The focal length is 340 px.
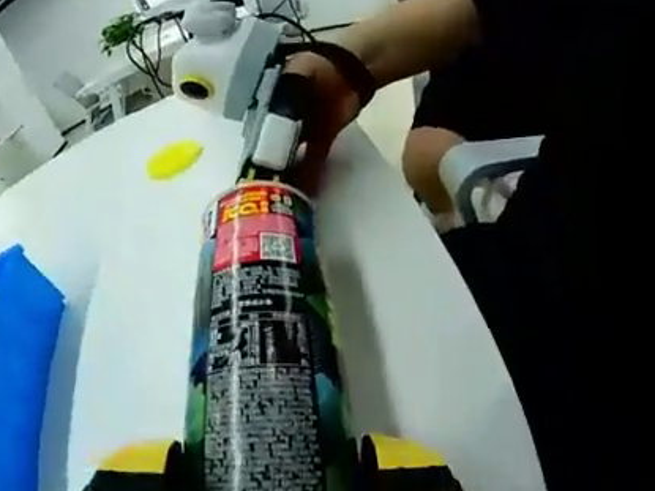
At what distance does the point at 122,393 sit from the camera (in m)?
0.165

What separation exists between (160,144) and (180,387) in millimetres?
357

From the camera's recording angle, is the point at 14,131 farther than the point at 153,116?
Yes

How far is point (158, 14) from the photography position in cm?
53.1

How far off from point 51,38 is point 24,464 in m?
4.999

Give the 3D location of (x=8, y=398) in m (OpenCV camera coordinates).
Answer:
(-0.209, 0.098, 0.125)

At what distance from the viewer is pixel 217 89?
0.212 metres

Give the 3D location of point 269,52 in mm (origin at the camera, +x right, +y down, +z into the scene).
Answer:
(-35, -135, 202)

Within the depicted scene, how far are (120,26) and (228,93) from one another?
2.739 m

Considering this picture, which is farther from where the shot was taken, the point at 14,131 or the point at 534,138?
the point at 14,131

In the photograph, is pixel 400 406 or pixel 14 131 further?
pixel 14 131

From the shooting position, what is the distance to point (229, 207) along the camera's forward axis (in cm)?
14.9

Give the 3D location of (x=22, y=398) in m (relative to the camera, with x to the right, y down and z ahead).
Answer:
(-0.209, 0.103, 0.139)

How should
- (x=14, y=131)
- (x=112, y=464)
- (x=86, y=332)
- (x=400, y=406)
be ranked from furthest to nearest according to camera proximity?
1. (x=14, y=131)
2. (x=86, y=332)
3. (x=400, y=406)
4. (x=112, y=464)

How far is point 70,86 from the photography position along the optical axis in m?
1.595

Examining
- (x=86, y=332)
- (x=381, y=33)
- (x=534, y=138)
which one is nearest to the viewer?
(x=86, y=332)

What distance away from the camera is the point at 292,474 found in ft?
0.239

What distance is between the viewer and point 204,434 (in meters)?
0.081

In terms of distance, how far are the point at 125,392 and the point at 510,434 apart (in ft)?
0.731

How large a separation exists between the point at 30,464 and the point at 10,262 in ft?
0.506

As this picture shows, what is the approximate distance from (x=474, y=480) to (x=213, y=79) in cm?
28.2

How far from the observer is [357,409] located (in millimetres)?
148

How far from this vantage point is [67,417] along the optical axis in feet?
0.503
